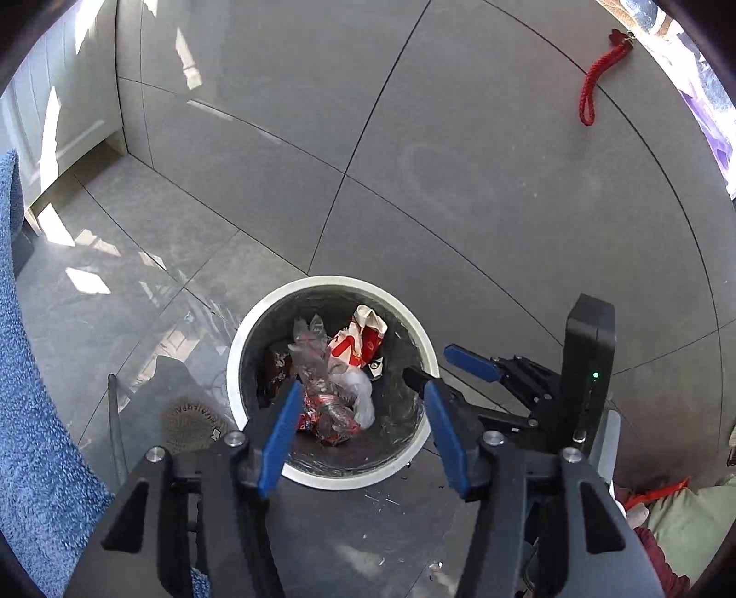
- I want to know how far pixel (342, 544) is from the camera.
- About 422 mm
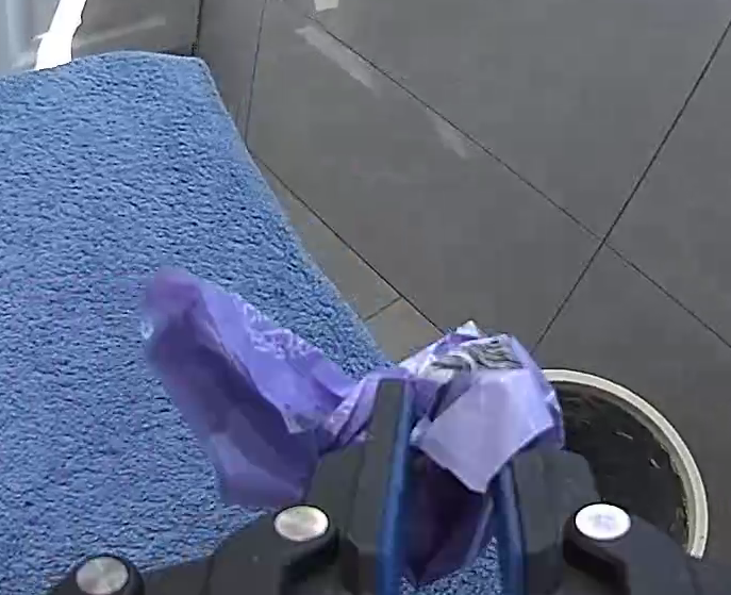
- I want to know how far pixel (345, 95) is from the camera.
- About 854 mm
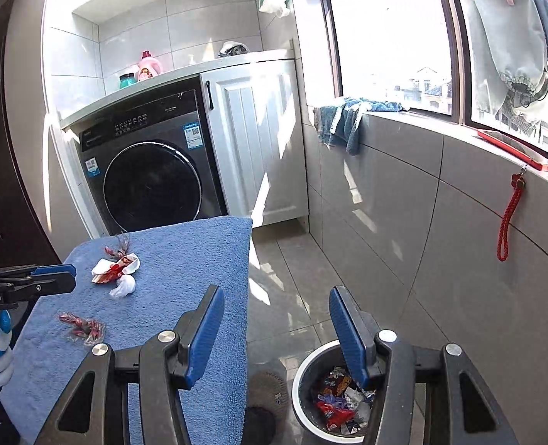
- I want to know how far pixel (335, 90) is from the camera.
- About 878 mm
